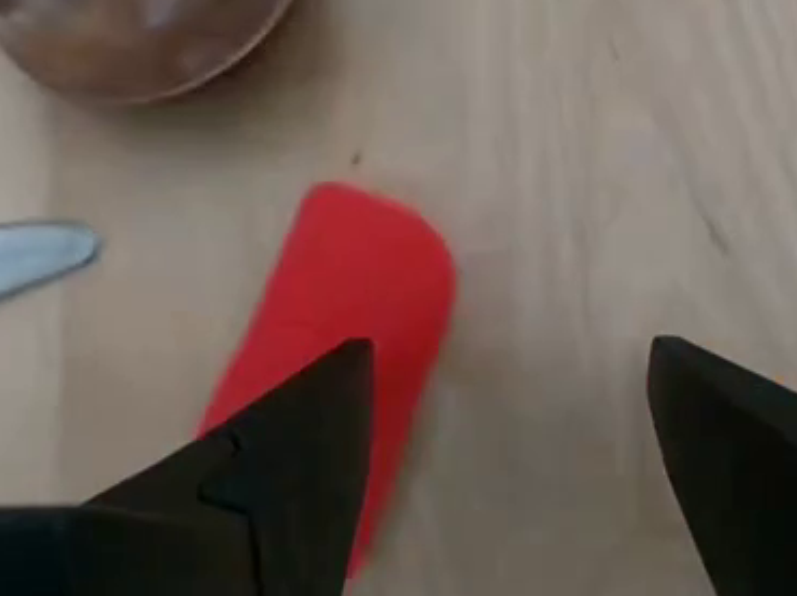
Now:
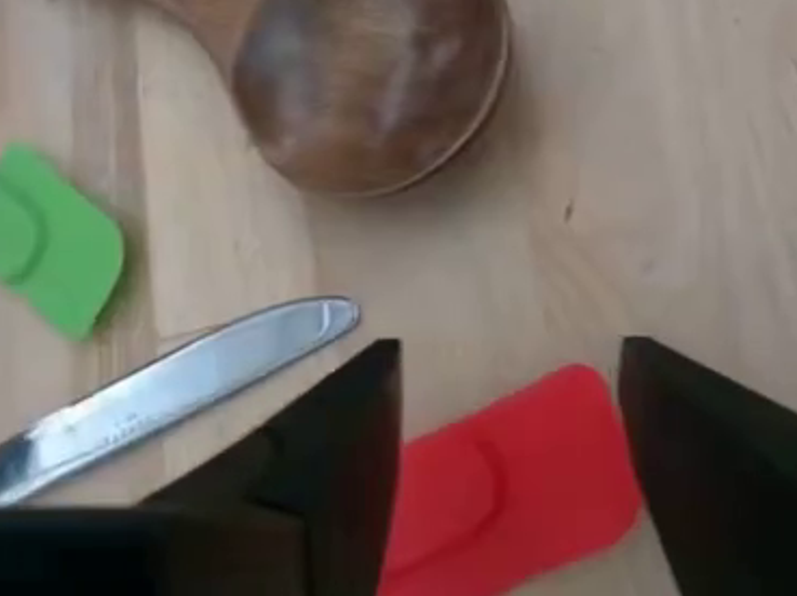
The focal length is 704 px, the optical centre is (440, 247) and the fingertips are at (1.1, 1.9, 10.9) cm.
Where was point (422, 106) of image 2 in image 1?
[197, 11]
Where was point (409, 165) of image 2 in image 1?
[171, 74]
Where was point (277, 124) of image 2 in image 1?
[18, 2]
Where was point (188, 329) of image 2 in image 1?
out of view
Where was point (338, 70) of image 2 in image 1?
out of view
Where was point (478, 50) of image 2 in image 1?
out of view
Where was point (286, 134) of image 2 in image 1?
[26, 16]
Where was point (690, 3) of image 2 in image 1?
out of view
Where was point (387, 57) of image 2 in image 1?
out of view
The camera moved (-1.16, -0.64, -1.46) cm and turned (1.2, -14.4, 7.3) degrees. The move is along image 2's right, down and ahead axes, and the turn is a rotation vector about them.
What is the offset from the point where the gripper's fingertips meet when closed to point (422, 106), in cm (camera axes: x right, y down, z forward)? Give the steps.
Same point in image 1: (197, 11)
Lens distortion: small
Without the rotation = (197, 11) rotated by (-1.2, 14.4, -7.3) degrees = (358, 60)
Shift in x = 358 - 422 = -64 px
Pixels from centre = 358 - 440 = -82 px
Depth = (focal length * move right - pixels from centre * move ahead) / shift = (704 * (-1.16) - (-82) * (-1.46)) / (-64) = (-816.64 - 119.72) / (-64) = -936.36 / (-64) = 14.6 cm
Right of the camera = (x - centre x) * depth / focal length = (422 - 440) * 14.6 / 704 = -0.4 cm
Down from the camera = (y - centre y) * depth / focal length = (106 - 247) * 14.6 / 704 = -2.9 cm
Offset = (right, down, depth) - fingertips = (-0.4, -2.9, 14.6) - (1.1, 1.9, 10.9) = (-1.5, -4.8, 3.7) cm
Between the fingers? no
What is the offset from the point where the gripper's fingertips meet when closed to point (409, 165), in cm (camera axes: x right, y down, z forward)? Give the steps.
Same point in image 1: (171, 74)
Lens distortion: small
Without the rotation = (171, 74) rotated by (-1.2, 14.4, -7.3) degrees = (343, 122)
Shift in x = 343 - 409 = -66 px
Pixels from centre = 343 - 440 = -97 px
Depth = (focal length * move right - pixels from centre * move ahead) / shift = (704 * (-1.16) - (-97) * (-1.46)) / (-66) = (-816.64 - 141.62) / (-66) = -958.26 / (-66) = 14.5 cm
Right of the camera = (x - centre x) * depth / focal length = (409 - 440) * 14.5 / 704 = -0.6 cm
Down from the camera = (y - centre y) * depth / focal length = (165 - 247) * 14.5 / 704 = -1.7 cm
Offset = (right, down, depth) - fingertips = (-0.6, -1.7, 14.5) - (1.1, 1.9, 10.9) = (-1.7, -3.6, 3.6) cm
Between the fingers? no
